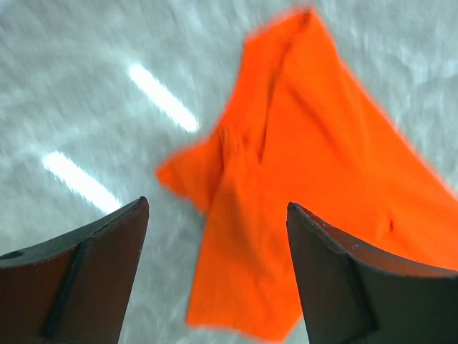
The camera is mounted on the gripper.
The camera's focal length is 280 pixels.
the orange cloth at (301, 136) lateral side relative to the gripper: Right.
